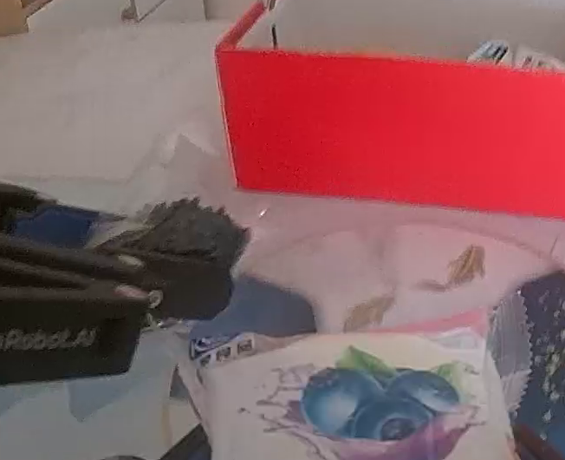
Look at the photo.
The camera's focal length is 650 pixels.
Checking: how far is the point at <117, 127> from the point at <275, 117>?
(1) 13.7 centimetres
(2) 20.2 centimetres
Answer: 2
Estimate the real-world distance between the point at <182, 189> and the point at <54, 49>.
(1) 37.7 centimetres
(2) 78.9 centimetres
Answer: 1
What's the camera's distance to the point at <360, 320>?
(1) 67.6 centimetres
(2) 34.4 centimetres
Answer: 2
